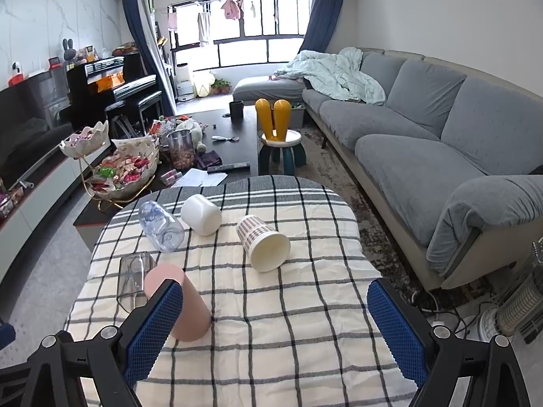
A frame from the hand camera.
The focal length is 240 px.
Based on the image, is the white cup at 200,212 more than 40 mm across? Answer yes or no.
Yes.
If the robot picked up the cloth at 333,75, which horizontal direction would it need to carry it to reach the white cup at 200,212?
Left.
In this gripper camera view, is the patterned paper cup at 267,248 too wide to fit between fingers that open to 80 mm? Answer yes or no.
No.
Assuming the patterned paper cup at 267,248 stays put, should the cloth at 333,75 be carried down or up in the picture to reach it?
Down.
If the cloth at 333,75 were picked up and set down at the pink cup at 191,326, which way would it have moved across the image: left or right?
Left.
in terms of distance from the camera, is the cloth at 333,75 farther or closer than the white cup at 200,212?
Farther.
